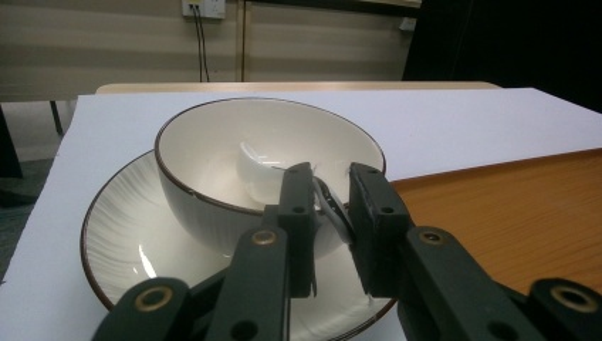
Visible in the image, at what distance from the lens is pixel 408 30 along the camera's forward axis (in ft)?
5.564

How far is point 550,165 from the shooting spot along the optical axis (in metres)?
0.334

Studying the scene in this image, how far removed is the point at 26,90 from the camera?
3.677ft

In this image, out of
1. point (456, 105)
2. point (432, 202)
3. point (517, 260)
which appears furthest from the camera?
point (456, 105)

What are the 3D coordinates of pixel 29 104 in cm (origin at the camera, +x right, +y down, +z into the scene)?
(-141.0, -34.4, 158.3)

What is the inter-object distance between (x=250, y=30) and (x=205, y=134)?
52.59 inches

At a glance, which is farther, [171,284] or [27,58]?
[27,58]

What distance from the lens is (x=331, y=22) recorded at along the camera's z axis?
4.889ft

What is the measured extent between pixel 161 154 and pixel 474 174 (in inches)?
10.69

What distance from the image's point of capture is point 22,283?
15.6 centimetres

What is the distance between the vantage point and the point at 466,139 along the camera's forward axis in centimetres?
37.2

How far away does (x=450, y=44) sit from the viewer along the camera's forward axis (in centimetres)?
136.3

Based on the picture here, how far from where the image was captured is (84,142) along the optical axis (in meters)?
0.266

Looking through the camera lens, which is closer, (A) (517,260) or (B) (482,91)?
(A) (517,260)

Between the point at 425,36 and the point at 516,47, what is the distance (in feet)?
1.172

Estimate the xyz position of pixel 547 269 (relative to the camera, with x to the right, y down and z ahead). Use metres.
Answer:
(0.164, 0.066, 0.204)

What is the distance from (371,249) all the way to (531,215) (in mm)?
245
